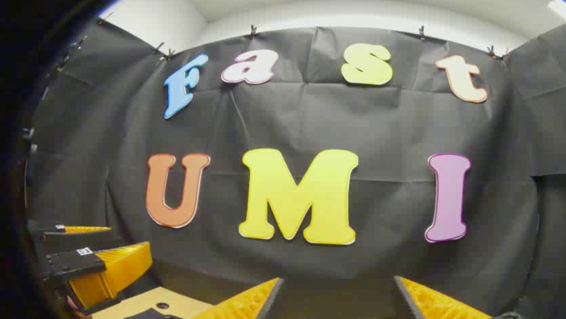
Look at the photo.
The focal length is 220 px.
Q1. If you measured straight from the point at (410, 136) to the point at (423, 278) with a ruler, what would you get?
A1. Around 0.53m, point to point.

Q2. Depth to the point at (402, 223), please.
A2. Roughly 0.53m.

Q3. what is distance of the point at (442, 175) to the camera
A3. 0.55m or so.

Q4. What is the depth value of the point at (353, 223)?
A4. Roughly 0.55m from the viewpoint.

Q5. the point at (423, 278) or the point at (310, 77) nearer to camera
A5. The point at (423, 278) sits closer.

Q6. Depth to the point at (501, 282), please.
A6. Around 0.35m.

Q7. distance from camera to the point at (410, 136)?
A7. Close to 0.62m.

